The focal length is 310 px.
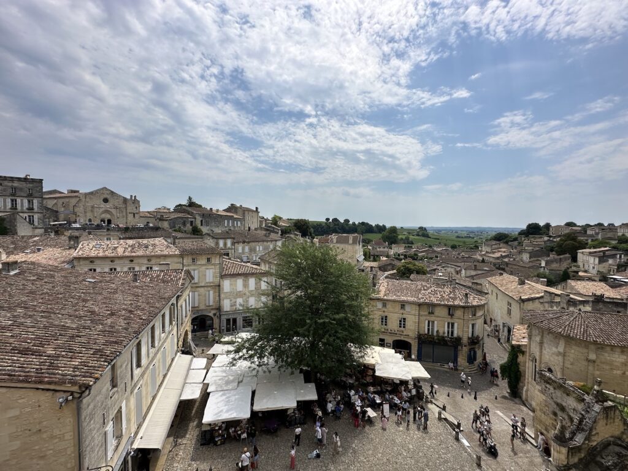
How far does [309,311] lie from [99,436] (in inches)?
455

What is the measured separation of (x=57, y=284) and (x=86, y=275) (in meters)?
3.33

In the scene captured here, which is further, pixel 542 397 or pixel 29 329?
pixel 542 397

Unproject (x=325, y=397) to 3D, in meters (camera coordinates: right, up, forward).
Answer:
(0.72, -9.77, 18.78)

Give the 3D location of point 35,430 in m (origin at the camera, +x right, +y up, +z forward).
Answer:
(-6.97, -4.87, 7.79)

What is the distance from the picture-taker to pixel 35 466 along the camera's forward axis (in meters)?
7.86

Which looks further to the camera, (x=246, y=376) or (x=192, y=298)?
(x=192, y=298)

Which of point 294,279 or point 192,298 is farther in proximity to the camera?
point 192,298

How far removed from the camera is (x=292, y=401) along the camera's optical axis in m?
16.3

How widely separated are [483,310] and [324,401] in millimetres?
18071

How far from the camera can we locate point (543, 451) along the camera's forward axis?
15688 mm

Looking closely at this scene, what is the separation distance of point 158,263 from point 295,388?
749 inches

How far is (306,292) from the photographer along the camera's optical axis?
19469 mm

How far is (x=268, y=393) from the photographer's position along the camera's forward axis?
56.1ft

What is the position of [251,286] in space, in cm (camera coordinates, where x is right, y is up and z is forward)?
(-672, -541, 3331)

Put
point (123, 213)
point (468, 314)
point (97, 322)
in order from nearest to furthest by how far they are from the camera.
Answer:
point (97, 322) < point (468, 314) < point (123, 213)

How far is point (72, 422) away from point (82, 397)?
2.17 ft

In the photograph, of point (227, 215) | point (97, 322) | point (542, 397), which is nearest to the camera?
point (97, 322)

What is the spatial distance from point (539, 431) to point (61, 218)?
7686cm

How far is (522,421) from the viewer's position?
57.7 feet

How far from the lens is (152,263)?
96.4 ft

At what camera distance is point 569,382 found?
604 inches

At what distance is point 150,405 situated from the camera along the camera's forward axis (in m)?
15.3
